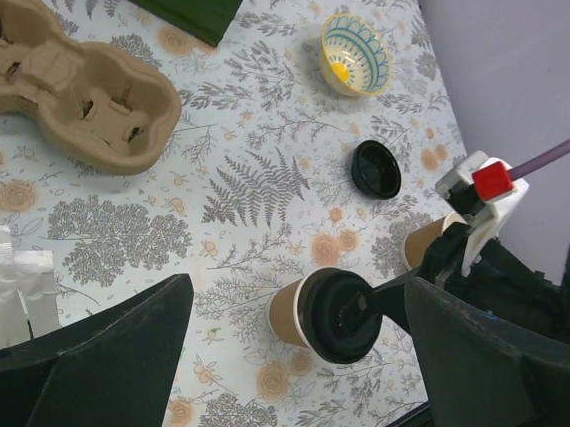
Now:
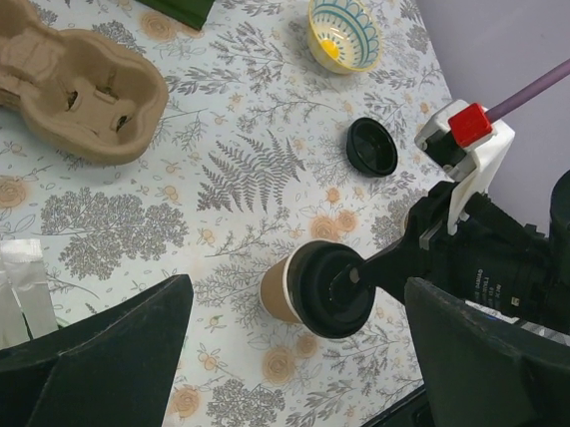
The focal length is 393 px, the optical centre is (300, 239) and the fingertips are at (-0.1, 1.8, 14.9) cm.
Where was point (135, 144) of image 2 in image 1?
[146, 155]
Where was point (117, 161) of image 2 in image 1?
[127, 171]
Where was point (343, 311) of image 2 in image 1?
[350, 337]
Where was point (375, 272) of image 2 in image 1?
[384, 302]
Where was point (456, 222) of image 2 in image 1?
[470, 266]
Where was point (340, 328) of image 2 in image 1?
[347, 354]
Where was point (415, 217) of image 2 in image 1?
[431, 257]
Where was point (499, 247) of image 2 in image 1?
[510, 292]
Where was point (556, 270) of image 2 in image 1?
[564, 319]
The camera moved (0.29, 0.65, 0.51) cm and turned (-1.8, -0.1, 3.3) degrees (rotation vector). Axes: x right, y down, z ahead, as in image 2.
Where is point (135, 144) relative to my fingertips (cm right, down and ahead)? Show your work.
In image 1: (146, 155)
Lens distortion: small
Corrected for the turn = (146, 155) rotated by (1.8, 0.1, -3.3) degrees = (141, 151)
Parallax in y = 151 - 144 = 7 px, too small to triangulate
Depth ≈ 34.1 cm
Right of the camera ≈ -14.5 cm
Down from the camera ≈ -8.3 cm
From the fingertips = (right, down, depth) - fingertips = (-14.5, -8.3, 34.1) - (-0.1, 1.8, 14.9) = (-14.4, -10.1, 19.2) cm
Between the fingers? no
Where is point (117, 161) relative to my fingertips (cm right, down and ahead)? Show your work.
In image 1: (127, 171)
Lens distortion: small
Corrected for the turn = (127, 171) rotated by (1.8, 0.1, -3.3) degrees = (123, 168)
Parallax in y = 168 - 161 = 7 px, too small to triangulate
Depth ≈ 34.3 cm
Right of the camera ≈ -16.2 cm
Down from the camera ≈ -6.9 cm
From the fingertips = (right, down, depth) - fingertips = (-16.2, -6.9, 34.3) - (-0.1, 1.8, 14.9) = (-16.1, -8.7, 19.4) cm
Between the fingers? no
